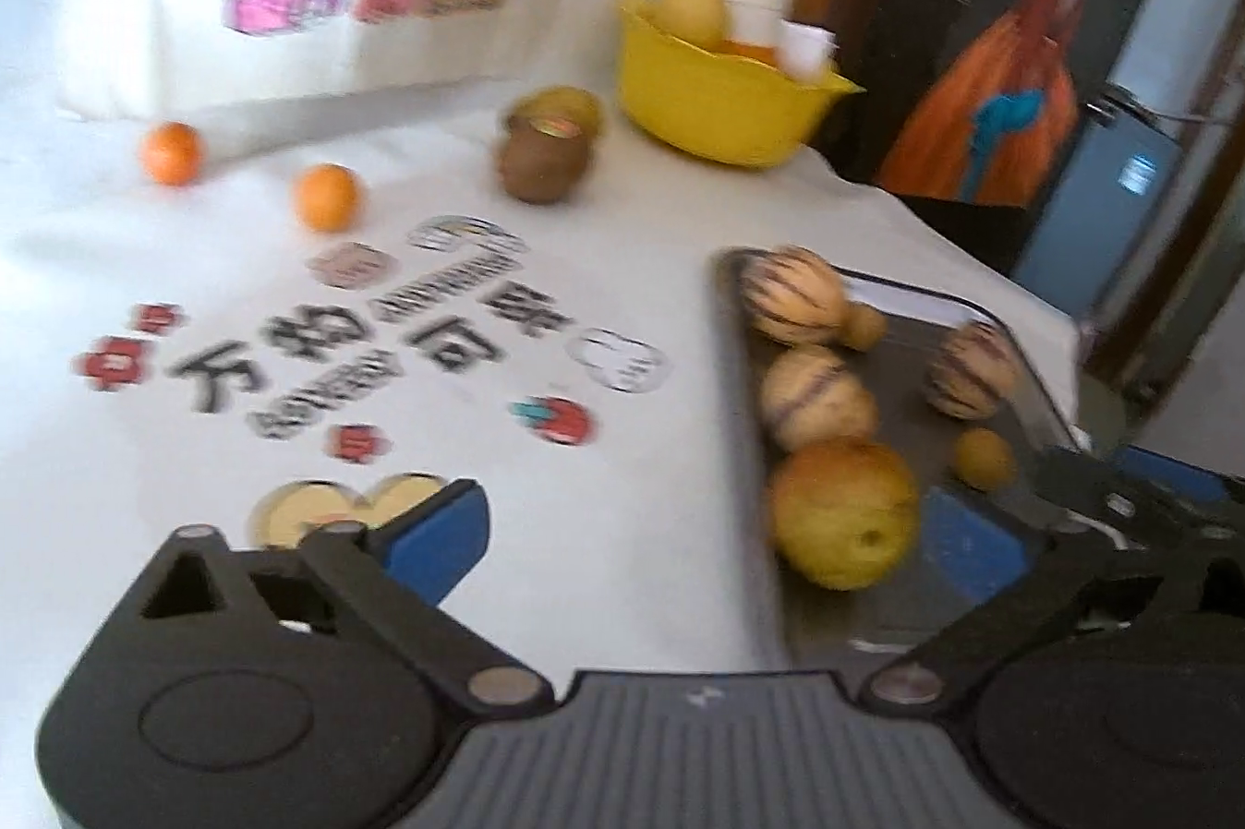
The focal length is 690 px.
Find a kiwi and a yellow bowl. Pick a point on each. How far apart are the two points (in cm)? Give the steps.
Kiwi: pixel (542, 163), depth ≈ 37.4 cm
Yellow bowl: pixel (724, 94), depth ≈ 48.9 cm
Offset in the image plane ≈ 13.2 cm
Depth offset = 48.9 - 37.4 = 11.5 cm
Total distance = sqrt(offset in the image plane^2 + depth offset^2) = sqrt(13.2^2 + 11.5^2) = 17.5 cm
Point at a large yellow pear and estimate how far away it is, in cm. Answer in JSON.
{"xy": [844, 511], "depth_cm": 20.3}
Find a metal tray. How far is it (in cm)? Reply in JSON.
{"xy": [912, 426], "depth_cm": 33.0}
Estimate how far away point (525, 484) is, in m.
0.23
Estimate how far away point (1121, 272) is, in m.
2.15
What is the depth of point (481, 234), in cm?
34.8
